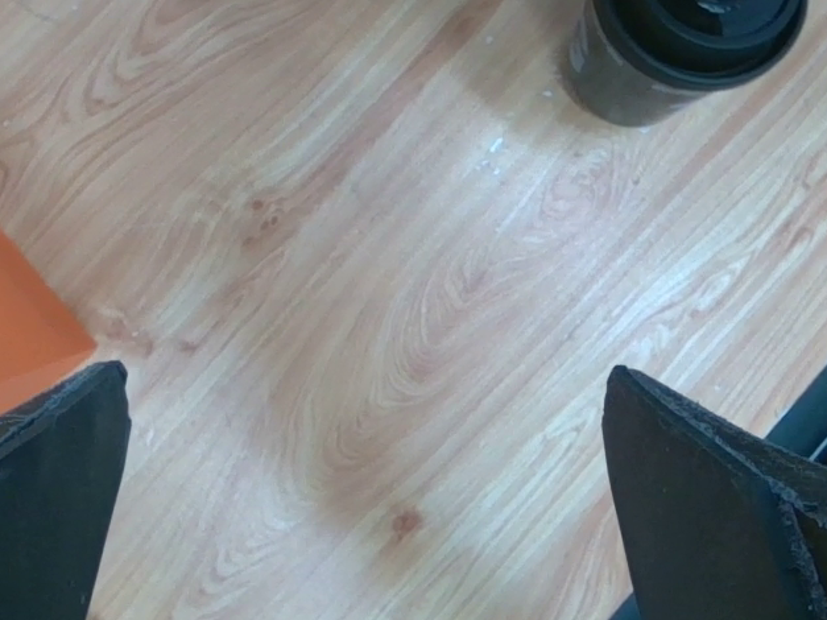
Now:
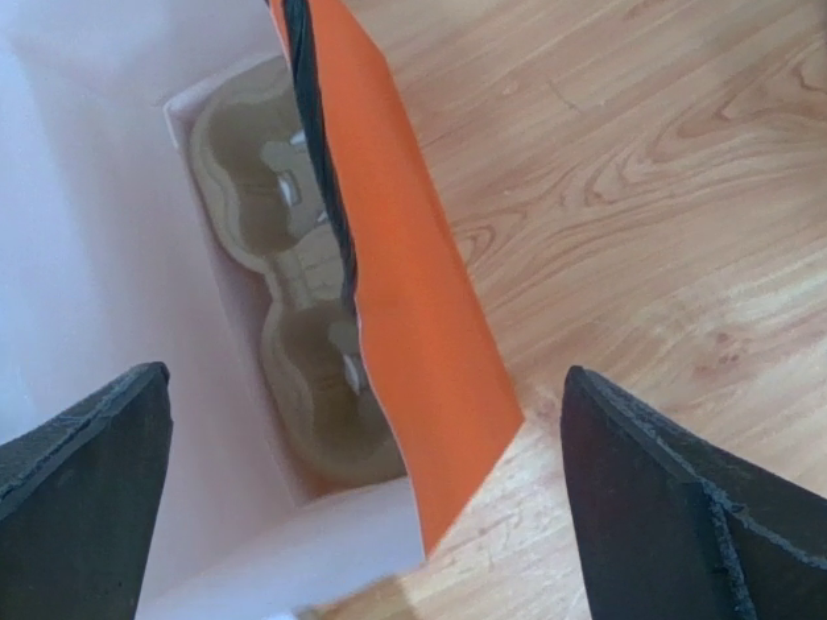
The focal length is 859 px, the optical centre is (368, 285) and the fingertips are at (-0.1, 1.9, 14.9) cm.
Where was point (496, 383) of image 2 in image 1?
[43, 318]
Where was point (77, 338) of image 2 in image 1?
out of view
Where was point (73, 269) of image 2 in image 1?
out of view
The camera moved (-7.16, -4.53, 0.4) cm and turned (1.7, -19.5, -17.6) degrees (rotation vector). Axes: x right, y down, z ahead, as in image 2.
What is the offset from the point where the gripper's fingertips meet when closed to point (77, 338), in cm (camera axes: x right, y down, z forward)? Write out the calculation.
Match in image 1: out of view, so can't triangulate
Depth ≈ 30.3 cm
Right of the camera = (x − centre x) × depth / focal length = (77 − 368) × 30.3 / 859 = -10.3 cm
Down from the camera = (y − centre y) × depth / focal length = (338 − 285) × 30.3 / 859 = 1.9 cm
Offset = (right, down, depth) − fingertips = (-10.3, 1.9, 30.3) − (-0.1, 1.9, 14.9) = (-10.2, 0.0, 15.4) cm
Would the fingertips close on that exact spot? no
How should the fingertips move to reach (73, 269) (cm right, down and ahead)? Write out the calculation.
Match in image 1: out of view, so can't triangulate
Depth ≈ 31.6 cm
Right of the camera = (x − centre x) × depth / focal length = (73 − 368) × 31.6 / 859 = -10.9 cm
Down from the camera = (y − centre y) × depth / focal length = (269 − 285) × 31.6 / 859 = -0.6 cm
Offset = (right, down, depth) − fingertips = (-10.9, -0.6, 31.6) − (-0.1, 1.9, 14.9) = (-10.8, -2.5, 16.7) cm
Would the fingertips close on that exact spot? no
